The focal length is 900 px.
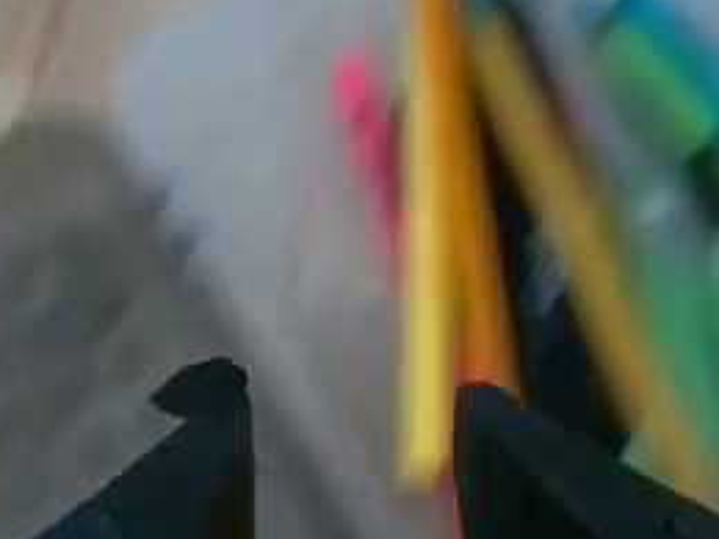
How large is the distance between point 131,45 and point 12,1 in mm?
46

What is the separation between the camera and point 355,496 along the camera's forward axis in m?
0.20

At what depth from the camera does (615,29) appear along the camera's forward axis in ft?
0.70

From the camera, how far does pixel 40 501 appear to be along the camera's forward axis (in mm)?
210

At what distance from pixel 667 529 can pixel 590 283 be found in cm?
12.4

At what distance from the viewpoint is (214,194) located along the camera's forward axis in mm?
236

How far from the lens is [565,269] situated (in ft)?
0.65

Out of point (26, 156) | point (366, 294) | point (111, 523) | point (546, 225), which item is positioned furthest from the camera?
point (26, 156)

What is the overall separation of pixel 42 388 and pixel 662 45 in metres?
0.17

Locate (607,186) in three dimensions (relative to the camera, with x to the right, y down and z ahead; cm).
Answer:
(5.4, -1.8, 20.4)

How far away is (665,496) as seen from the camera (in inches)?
3.06

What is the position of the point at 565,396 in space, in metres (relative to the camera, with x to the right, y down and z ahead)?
(0.041, 0.026, 0.186)

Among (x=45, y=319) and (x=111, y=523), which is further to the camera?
(x=45, y=319)

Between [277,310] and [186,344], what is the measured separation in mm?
24

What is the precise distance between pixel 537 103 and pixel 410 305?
5.6 centimetres

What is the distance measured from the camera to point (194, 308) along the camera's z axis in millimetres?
226

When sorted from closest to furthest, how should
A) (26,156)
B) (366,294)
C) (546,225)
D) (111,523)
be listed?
(111,523), (546,225), (366,294), (26,156)

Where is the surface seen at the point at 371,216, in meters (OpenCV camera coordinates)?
(0.003, -0.013, 0.229)

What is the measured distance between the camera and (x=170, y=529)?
6.8 centimetres

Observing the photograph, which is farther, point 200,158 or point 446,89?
point 200,158

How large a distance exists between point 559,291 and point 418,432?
43 mm

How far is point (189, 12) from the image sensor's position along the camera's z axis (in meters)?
0.26
